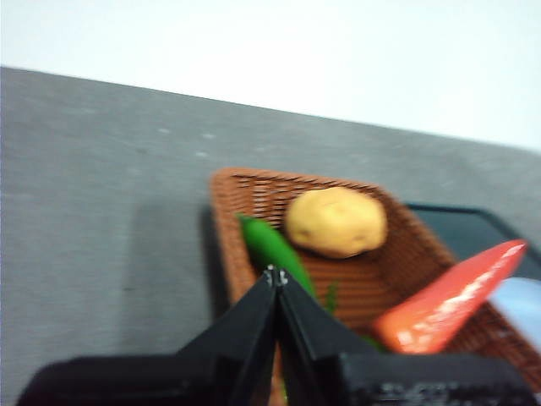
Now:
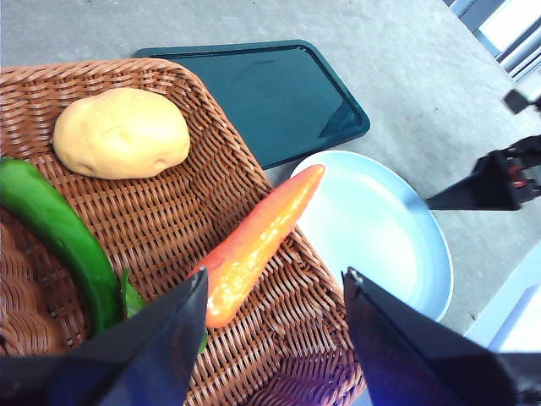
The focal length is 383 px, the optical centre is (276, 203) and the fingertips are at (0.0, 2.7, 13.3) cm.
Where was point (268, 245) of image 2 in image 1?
[467, 298]
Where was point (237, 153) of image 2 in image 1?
[425, 243]
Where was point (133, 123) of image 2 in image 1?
[345, 203]
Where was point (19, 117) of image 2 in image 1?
[266, 202]
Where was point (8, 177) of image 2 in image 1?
[253, 226]
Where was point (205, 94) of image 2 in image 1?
[398, 204]
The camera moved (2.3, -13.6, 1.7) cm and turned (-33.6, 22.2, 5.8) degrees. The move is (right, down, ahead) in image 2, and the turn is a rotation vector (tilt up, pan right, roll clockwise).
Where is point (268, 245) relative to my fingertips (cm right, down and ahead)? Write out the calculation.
Same point in image 1: (467, 298)
Lens distortion: small
With the camera's turn undone = (467, 298) rotated by (33.6, -22.2, -5.8) degrees = (302, 54)
Disparity in y = 54 - 245 = -191 px
Pixels from centre = 54 - 203 = -149 px
Depth = (focal length * move down - pixels from centre * move ahead) / disparity = (383 * (-13.6) - (-149) * 1.7) / (-191) = (-5208.8 - (-253.3)) / (-191) = -4955.5 / (-191) = 25.9 cm
Right of the camera = (x - centre x) * depth / focal length = (268 - 276) * 25.9 / 383 = -0.5 cm
Down from the camera = (y - centre y) * depth / focal length = (245 - 203) * 25.9 / 383 = 2.8 cm
From the fingertips = (right, down, depth) - fingertips = (-0.5, 2.8, 25.9) - (0.0, 2.7, 13.3) = (-0.5, 0.1, 12.6) cm
If I closed now, would that point be between the fingertips? no
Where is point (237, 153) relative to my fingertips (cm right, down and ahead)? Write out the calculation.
Same point in image 1: (425, 243)
Lens distortion: small
With the camera's turn undone = (425, 243) rotated by (33.6, -22.2, -5.8) degrees = (265, -3)
Disparity in y = -3 - 153 = -156 px
Pixels from centre = -3 - 203 = -206 px
Depth = (focal length * move down - pixels from centre * move ahead) / disparity = (383 * (-13.6) - (-206) * 1.7) / (-156) = (-5208.8 - (-350.2)) / (-156) = -4858.6 / (-156) = 31.1 cm
Right of the camera = (x - centre x) * depth / focal length = (237 - 276) * 31.1 / 383 = -3.2 cm
Down from the camera = (y - centre y) * depth / focal length = (153 - 203) * 31.1 / 383 = -4.1 cm
From the fingertips = (right, down, depth) - fingertips = (-3.2, -4.1, 31.1) - (0.0, 2.7, 13.3) = (-3.2, -6.8, 17.8) cm
If I closed now, would that point be between the fingertips? no
